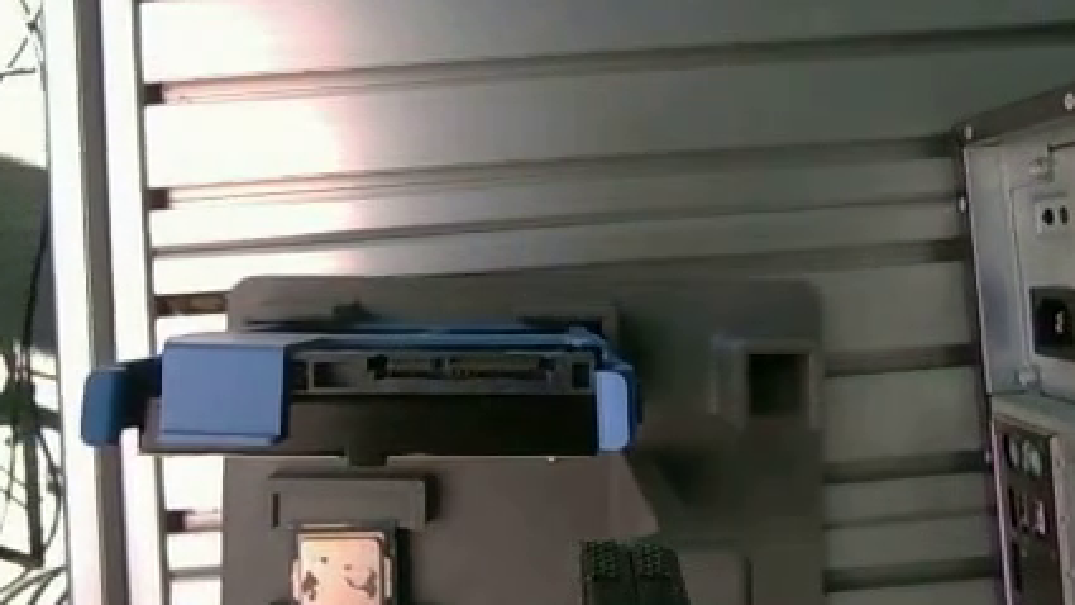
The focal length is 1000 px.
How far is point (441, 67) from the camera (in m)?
0.380
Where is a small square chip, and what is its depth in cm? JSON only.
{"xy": [345, 565], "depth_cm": 34.9}
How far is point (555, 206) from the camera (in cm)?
37.8
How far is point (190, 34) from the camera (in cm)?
37.8
